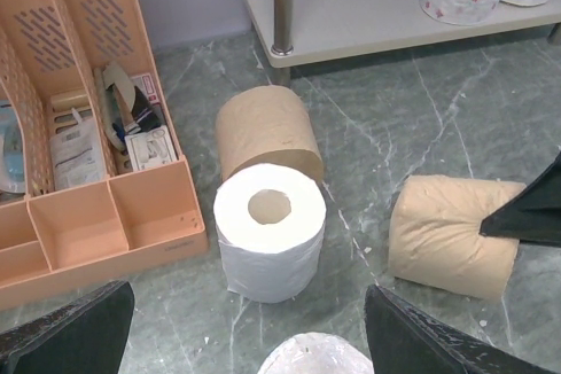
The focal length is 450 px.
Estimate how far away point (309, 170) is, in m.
0.492
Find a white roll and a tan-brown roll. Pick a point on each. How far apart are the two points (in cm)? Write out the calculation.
White roll: at (270, 205), depth: about 43.5 cm
Tan-brown roll: at (438, 248), depth: about 40.8 cm
Gap in the image plane: about 15.8 cm
Depth gap = 43.5 - 40.8 = 2.7 cm
Straight-line distance = sqrt(gap in the image plane^2 + depth gap^2) = sqrt(15.8^2 + 2.7^2) = 16.0 cm
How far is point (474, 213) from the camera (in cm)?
40.3
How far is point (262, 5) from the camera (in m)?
0.673
